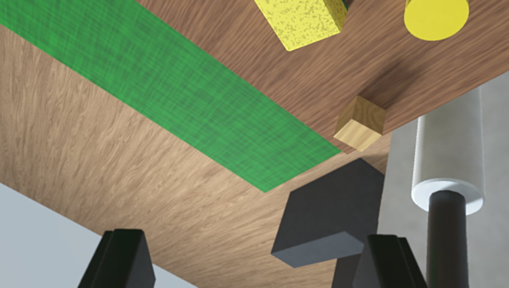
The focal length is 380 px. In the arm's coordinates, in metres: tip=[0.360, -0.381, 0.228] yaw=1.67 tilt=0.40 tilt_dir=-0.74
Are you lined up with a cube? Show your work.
Cube: at (360, 123)
Where the gripper would land: above the image
Offset right in the image ≈ 0.040 m
Offset up in the image ≈ -0.212 m
Image right, in the arm's axes = (cos(yaw), sin(yaw)) = (cos(1.67), sin(1.67)) = (-0.099, 0.995)
Image up, in the arm's axes = (-sin(yaw), cos(yaw)) = (-0.995, -0.099)
Move = offset right × image right + offset up × image up = 0.040 × (-0.099, 0.995) + (-0.212) × (-0.995, -0.099) = (0.207, 0.061) m
Goal = tip + move = (0.360, -0.381) + (0.207, 0.061) = (0.567, -0.320) m
Length of the move = √(0.207² + 0.061²) = 0.216 m
Lined up (within 0.02 m)? 0.216 ≥ 0.02, so no
